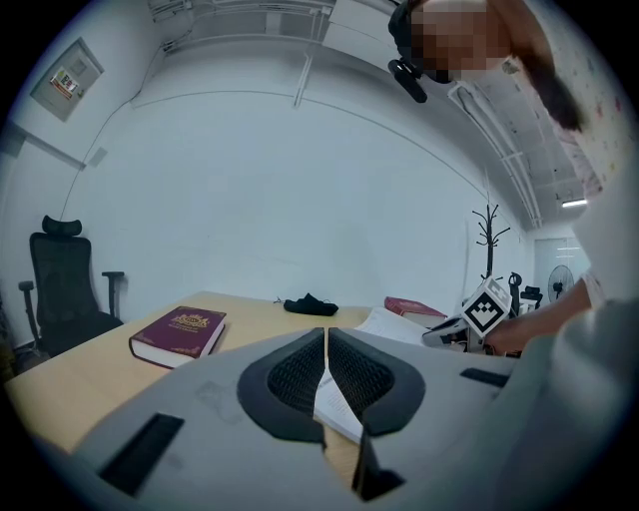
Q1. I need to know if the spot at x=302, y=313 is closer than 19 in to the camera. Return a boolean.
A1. False

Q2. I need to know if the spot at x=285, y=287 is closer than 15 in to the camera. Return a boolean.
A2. False

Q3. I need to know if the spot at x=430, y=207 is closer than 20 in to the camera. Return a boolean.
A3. False

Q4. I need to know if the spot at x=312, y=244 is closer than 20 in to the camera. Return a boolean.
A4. False

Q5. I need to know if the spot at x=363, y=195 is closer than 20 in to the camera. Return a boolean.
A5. False

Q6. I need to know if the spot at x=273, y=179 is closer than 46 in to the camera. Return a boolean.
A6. True

